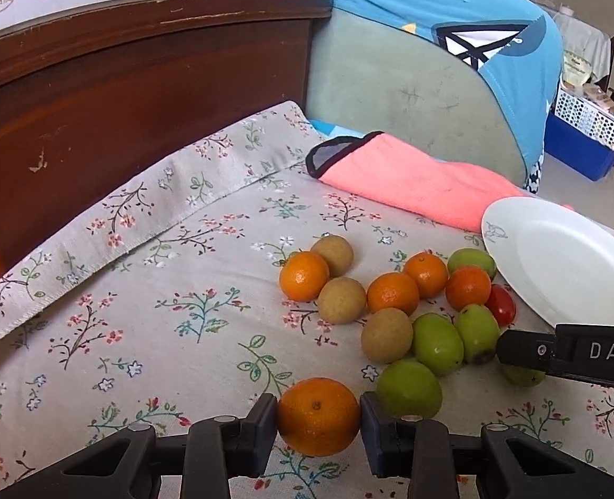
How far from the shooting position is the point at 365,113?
515 millimetres

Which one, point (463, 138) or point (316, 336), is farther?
point (463, 138)

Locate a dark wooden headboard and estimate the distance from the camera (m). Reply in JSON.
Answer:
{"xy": [111, 102], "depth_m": 0.266}

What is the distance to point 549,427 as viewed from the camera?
0.175 m

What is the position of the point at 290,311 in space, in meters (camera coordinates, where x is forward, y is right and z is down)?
(0.236, -0.010, 0.038)

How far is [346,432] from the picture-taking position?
0.127 metres

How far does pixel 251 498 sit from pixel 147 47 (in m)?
0.318

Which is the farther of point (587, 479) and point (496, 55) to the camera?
point (496, 55)

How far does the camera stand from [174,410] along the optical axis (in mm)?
177

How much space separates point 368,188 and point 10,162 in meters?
0.288

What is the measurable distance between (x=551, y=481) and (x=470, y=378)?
15.5 centimetres

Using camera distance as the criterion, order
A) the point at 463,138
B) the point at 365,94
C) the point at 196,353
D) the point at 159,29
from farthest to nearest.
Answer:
the point at 365,94 → the point at 463,138 → the point at 159,29 → the point at 196,353

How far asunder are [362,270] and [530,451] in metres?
0.203

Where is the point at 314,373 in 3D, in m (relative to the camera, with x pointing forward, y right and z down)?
(0.203, 0.004, 0.066)

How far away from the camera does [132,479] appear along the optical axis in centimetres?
6.4

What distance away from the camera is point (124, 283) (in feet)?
0.822

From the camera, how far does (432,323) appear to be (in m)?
0.207

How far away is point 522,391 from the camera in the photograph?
0.195 metres
